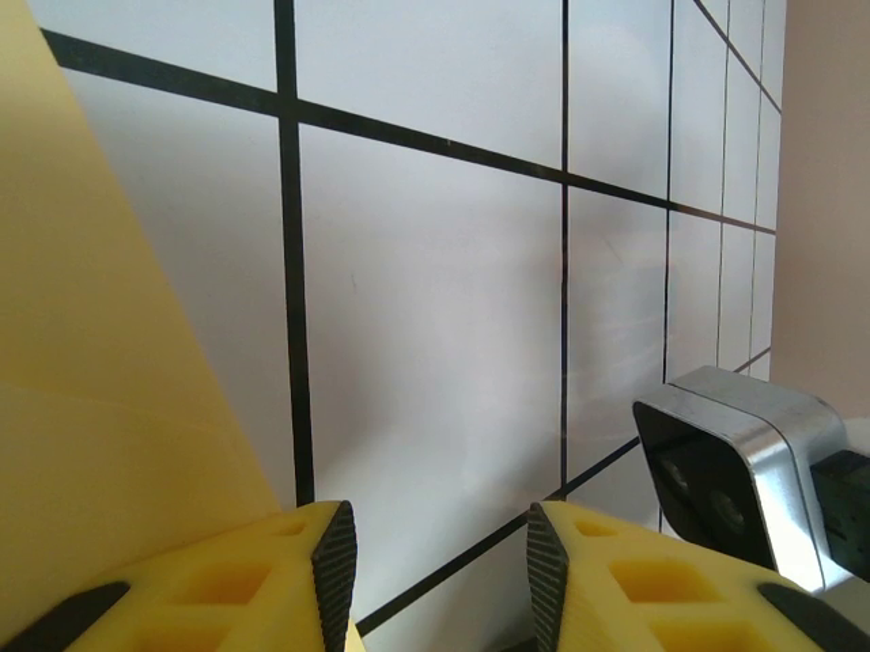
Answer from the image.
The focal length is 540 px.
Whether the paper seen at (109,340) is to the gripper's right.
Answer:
nope
